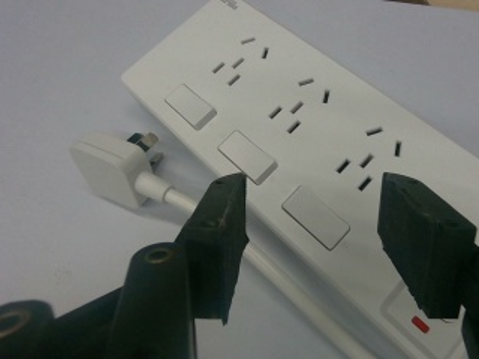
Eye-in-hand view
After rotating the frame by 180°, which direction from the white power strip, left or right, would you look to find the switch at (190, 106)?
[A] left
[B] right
[B]
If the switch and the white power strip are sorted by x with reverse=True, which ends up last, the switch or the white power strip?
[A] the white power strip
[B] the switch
[B]
